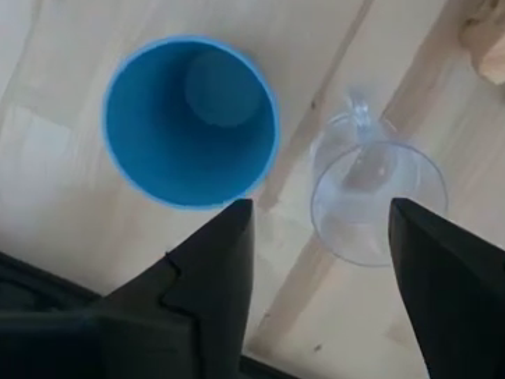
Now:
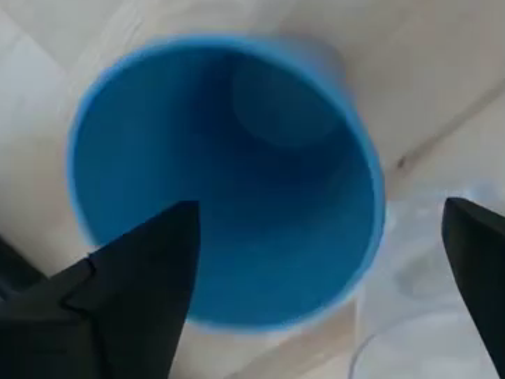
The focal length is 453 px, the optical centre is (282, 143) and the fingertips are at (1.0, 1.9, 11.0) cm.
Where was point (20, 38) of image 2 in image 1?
[32, 119]
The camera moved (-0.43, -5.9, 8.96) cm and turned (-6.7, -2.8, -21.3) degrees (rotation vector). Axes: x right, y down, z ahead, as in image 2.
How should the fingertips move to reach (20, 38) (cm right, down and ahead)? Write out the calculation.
In image 1: (32, 119)
Lens distortion: small
Without the rotation = (32, 119) rotated by (6.7, 2.8, 21.3) degrees = (89, -18)
Shift in x = 89 - 20 = 69 px
Pixels from centre = 89 - 282 = -193 px
Depth = (focal length · move right - pixels from centre · move ahead) / shift = (453 · (-0.43) - (-193) · 8.96) / 69 = (-194.79 - (-1729.28)) / 69 = 1534.49 / 69 = 22.2 cm
Right of the camera ≈ -12.9 cm
Down from the camera ≈ -5.3 cm
Offset = (right, down, depth) - fingertips = (-12.9, -5.3, 22.2) - (1.0, 1.9, 11.0) = (-13.9, -7.2, 11.2) cm
Is that point where the fingertips would close? no
